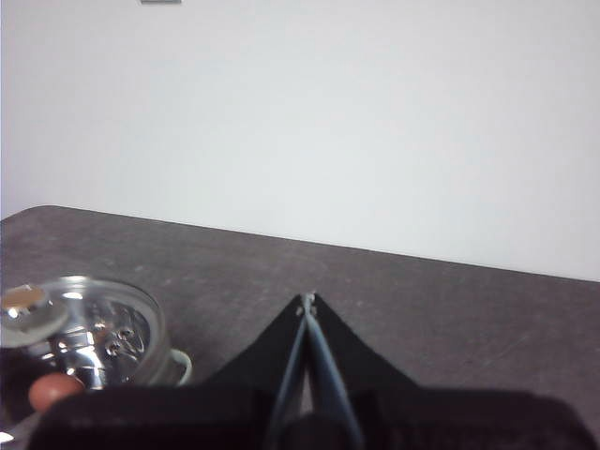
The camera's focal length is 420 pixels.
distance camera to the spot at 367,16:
70.1 centimeters
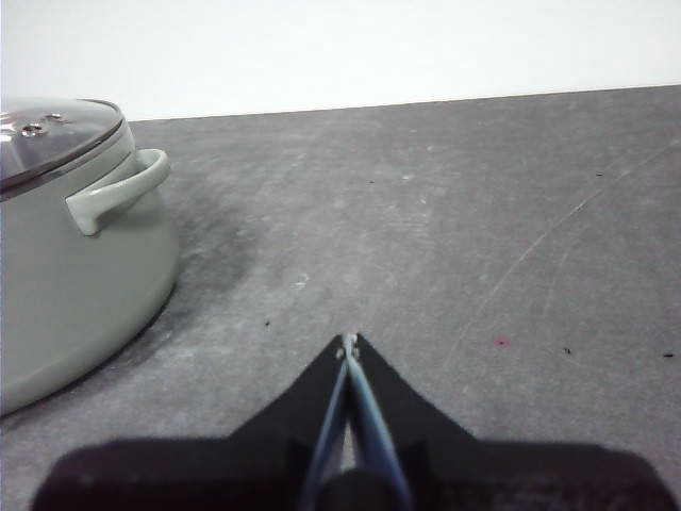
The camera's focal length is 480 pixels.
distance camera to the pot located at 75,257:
27.6 centimeters
